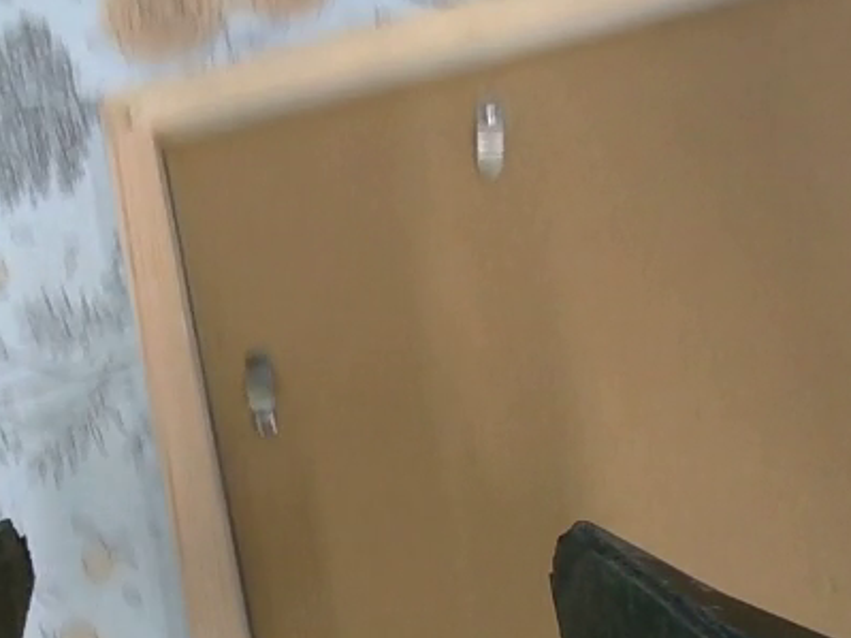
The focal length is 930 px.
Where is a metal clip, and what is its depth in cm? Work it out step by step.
Position in the image: (261, 380)
Edge pixels: (258, 352), (262, 436)
Apparent span = √((262 - 258)² + (436 - 352)²) = 84 px
Actual span ≈ 2.4 cm
Distance from the camera = focal length · actual span / apparent span = 930 · 2.4 / 84 = 26.6 cm
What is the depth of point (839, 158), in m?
0.259
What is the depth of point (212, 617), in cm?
24.4
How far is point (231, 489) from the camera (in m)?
0.259
